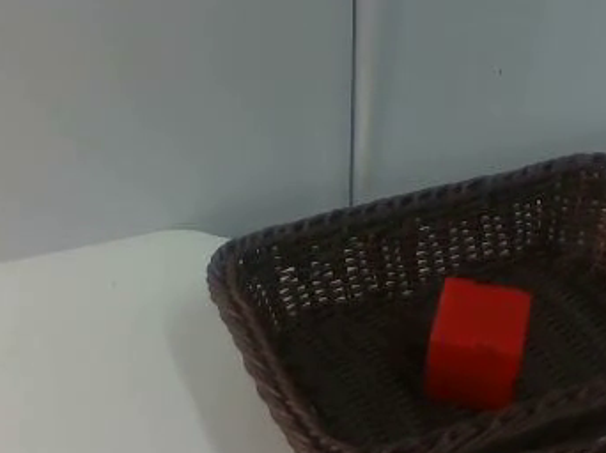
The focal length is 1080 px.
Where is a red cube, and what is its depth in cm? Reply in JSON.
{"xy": [475, 349], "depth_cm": 56.1}
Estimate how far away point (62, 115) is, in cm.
64.9
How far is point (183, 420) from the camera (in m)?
0.604
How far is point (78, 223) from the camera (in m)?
0.703
